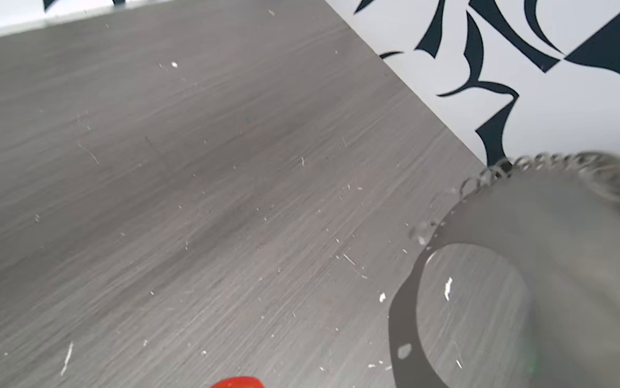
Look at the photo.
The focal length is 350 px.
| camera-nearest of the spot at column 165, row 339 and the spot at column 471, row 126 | spot at column 165, row 339 |
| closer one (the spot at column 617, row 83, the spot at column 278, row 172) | spot at column 278, row 172 |
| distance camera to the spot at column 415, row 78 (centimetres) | 77.9 |
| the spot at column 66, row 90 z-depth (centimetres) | 36.4 |
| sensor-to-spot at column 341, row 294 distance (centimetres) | 41.1 |
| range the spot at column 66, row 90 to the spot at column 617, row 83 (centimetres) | 76.3 |
